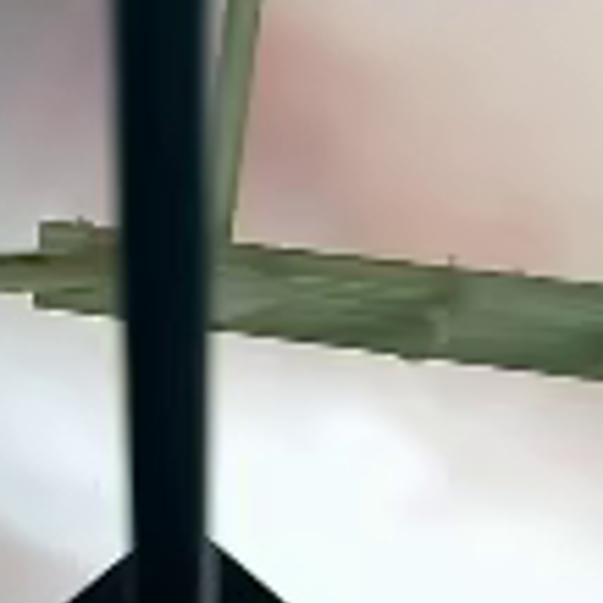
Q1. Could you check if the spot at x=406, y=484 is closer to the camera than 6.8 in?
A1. no

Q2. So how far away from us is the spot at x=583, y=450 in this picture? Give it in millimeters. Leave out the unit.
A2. 299

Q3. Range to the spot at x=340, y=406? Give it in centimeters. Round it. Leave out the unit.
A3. 31

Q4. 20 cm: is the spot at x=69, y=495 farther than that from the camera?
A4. yes

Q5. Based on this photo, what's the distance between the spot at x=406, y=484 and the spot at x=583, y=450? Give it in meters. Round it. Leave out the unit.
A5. 0.04

